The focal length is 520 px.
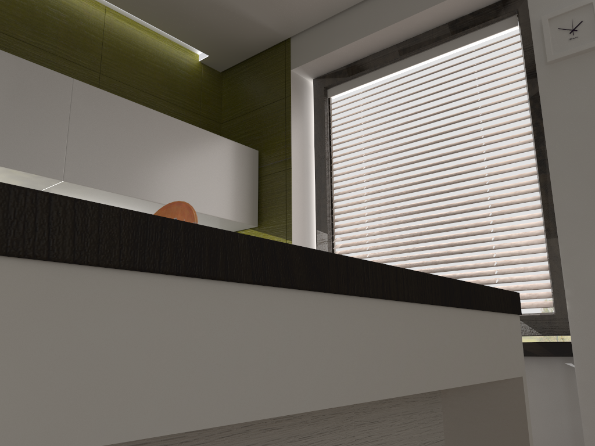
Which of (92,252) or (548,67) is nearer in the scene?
(92,252)

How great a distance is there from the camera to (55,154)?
6.42ft

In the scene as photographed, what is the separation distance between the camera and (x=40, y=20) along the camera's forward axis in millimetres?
2346

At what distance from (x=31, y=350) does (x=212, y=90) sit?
2900mm

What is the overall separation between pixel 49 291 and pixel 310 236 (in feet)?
7.69

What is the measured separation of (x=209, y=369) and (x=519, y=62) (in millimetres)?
14735

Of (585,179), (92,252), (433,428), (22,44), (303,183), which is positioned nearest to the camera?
(92,252)

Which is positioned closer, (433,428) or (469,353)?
(469,353)

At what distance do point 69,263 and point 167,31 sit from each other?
8.67 ft

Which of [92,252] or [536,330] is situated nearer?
[92,252]

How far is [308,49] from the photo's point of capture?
2.76 meters

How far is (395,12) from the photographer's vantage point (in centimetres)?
243

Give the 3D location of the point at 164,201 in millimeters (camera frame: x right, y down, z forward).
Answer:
(-598, -95, 2309)

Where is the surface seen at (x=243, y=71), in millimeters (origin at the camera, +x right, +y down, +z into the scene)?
(-325, -905, 3082)

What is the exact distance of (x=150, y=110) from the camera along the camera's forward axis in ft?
7.63

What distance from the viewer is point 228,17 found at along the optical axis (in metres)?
2.67

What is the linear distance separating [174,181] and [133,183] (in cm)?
22

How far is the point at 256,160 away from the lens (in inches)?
111

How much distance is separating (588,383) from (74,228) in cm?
165

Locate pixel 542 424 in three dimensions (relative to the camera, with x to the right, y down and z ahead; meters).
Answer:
(0.82, 0.68, 1.73)

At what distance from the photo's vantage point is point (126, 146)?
2.21 meters

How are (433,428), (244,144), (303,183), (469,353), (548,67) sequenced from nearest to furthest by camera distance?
(469,353) → (433,428) → (548,67) → (303,183) → (244,144)

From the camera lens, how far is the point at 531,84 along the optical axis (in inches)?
83.1
